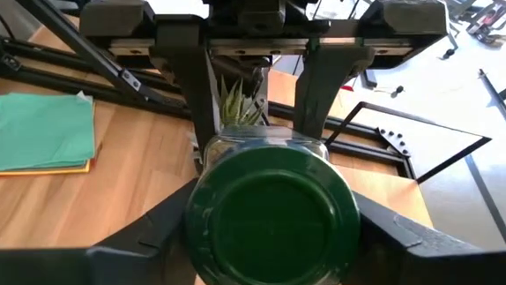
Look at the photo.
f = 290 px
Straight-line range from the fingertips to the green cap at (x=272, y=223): 4 centimetres.
